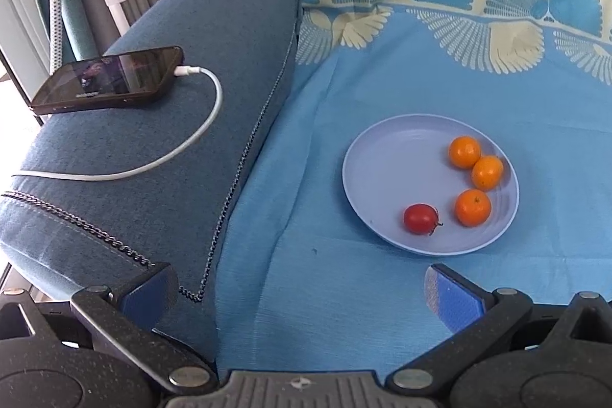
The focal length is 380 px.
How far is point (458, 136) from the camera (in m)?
0.43
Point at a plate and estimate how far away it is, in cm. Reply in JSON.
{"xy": [397, 166], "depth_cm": 41.5}
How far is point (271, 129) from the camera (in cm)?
47.3
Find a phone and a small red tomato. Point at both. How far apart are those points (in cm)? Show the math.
Phone: at (128, 78), depth ≈ 30.2 cm
Small red tomato: at (420, 219), depth ≈ 35.0 cm
Gap in the image plane ≈ 29.4 cm
Depth gap = 35.0 - 30.2 = 4.8 cm
Total distance = sqrt(gap in the image plane^2 + depth gap^2) = sqrt(29.4^2 + 4.8^2) = 29.8 cm
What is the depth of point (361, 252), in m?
0.35
